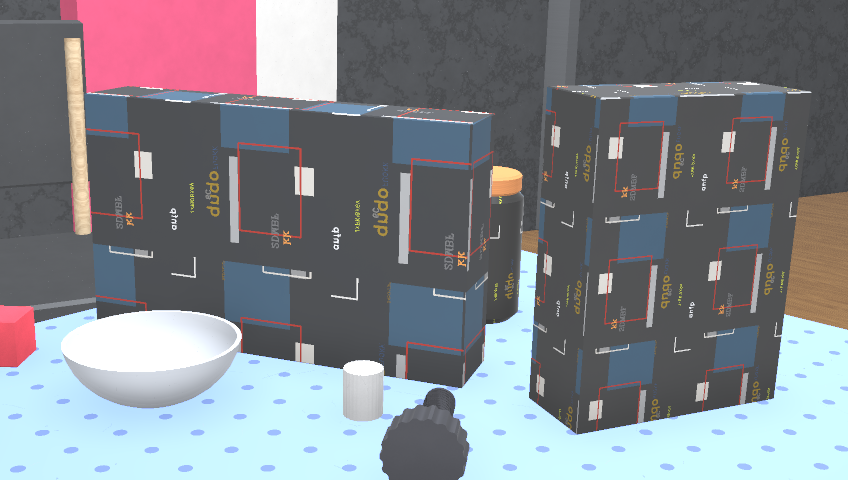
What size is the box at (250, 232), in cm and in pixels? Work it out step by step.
Physical size ≈ 30.4 cm
Edge pixels: (92, 221), (488, 251)
Size in the image = √((488 - 92)² + (251 - 221)²) = 397 px
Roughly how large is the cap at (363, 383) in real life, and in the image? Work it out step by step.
Physical size ≈ 3.9 cm
Edge pixels: (363, 360), (363, 421)
Size in the image = 421 - 360 = 61 px
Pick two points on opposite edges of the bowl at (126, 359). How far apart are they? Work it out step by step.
Physical size ≈ 10.5 cm
Edge pixels: (64, 359), (233, 359)
Size in the image = 233 - 64 = 169 px
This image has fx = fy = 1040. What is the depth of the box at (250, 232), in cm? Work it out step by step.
Distance = focal length × physical size / size in the image = 1040 × 30.4 / 397 = 79.6 cm
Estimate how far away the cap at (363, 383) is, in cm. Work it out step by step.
Distance = focal length × physical size / size in the image = 1040 × 3.9 / 61 = 66.5 cm
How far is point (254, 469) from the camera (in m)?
0.60
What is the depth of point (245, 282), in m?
0.76
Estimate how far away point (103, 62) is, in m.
2.36
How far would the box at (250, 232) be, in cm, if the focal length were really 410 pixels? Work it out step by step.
Distance = focal length × physical size / size in the image = 410 × 30.4 / 397 = 31.4 cm
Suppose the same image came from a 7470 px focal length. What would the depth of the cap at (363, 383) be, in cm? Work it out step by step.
Distance = focal length × physical size / size in the image = 7470 × 3.9 / 61 = 477.6 cm
